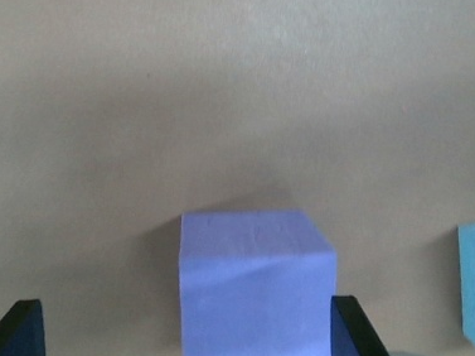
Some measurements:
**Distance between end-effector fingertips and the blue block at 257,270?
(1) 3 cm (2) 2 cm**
(1) 3 cm

